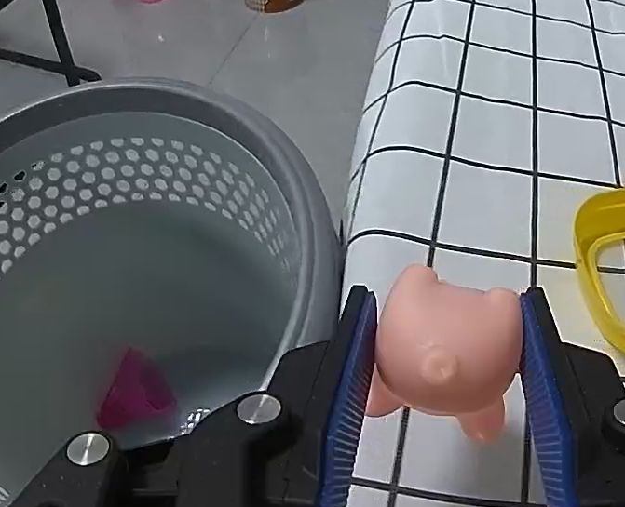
At what distance from the camera does point (210, 253) appear?
(A) 18.6 cm (B) 8.7 cm (C) 39.9 cm
-> C
At what distance from the camera does point (578, 439) appear?
(A) 7.4 cm (B) 16.2 cm
-> A
At what distance from the camera does point (460, 397) appear?
(A) 19.4 cm (B) 10.2 cm (C) 36.9 cm
-> B
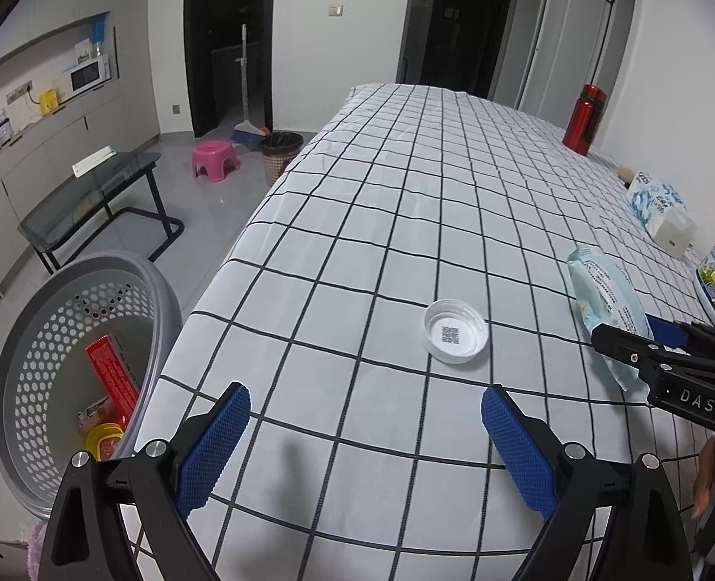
At what distance from the camera does point (375, 186) appear?
(A) 28.7 cm (B) 13.7 cm
-> A
At what distance from the camera does point (408, 200) appear?
(A) 27.4 cm (B) 55.3 cm
-> A
At what distance from the camera does point (448, 178) appear?
(A) 68.4 cm (B) 31.6 cm (C) 148.3 cm (D) 14.6 cm
-> B
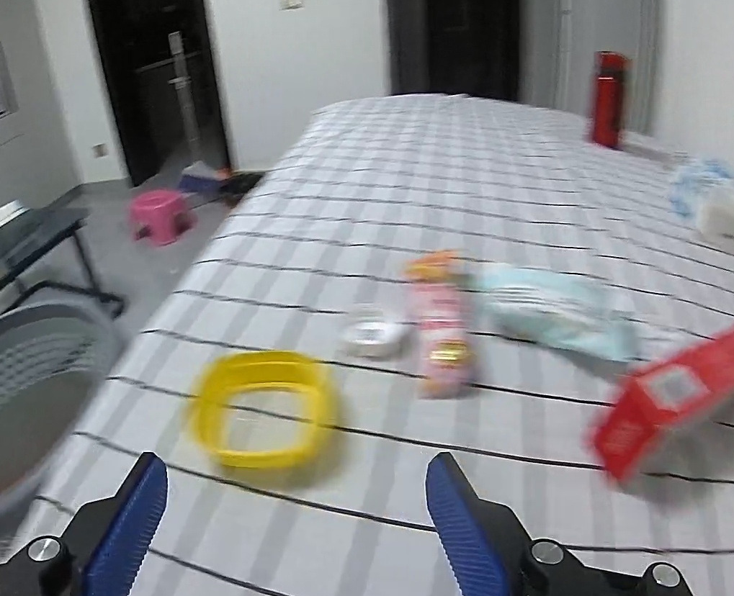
At what distance from the camera does point (206, 469) appear?
(A) 185.6 cm (B) 42.1 cm (C) 88.4 cm (D) 20.1 cm
-> D
At what distance from the camera does point (135, 423) appear?
(A) 47.8 cm (B) 22.2 cm
-> B
At what distance from the camera does point (668, 335) appear?
(A) 25.9 cm (B) 15.1 cm
-> A
